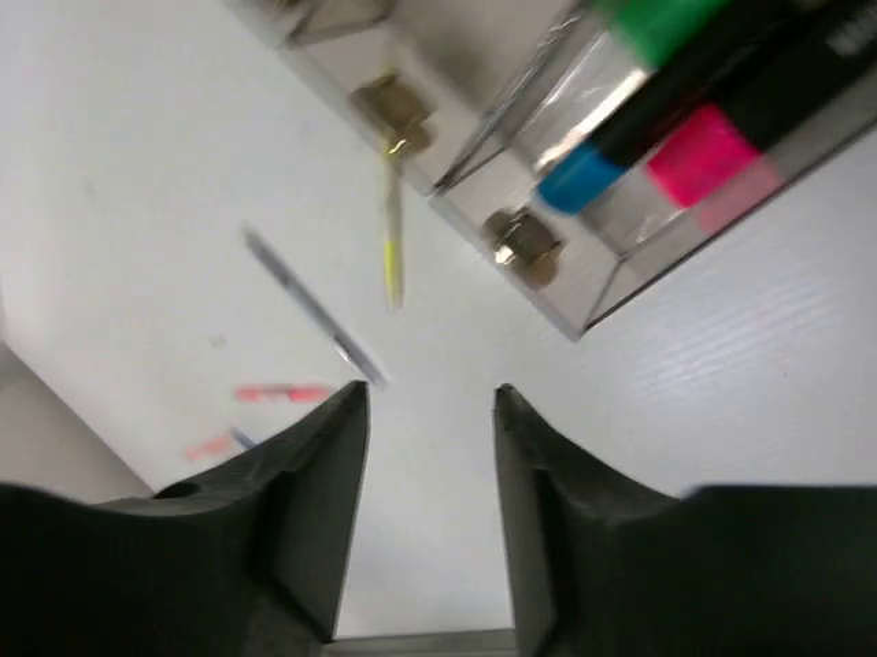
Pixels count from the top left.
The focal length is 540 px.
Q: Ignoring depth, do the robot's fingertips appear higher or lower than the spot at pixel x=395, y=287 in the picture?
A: Lower.
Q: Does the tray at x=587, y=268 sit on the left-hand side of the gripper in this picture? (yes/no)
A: No.
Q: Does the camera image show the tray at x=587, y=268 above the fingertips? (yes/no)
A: Yes.
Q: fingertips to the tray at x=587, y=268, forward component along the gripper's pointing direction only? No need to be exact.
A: Approximately 9cm.
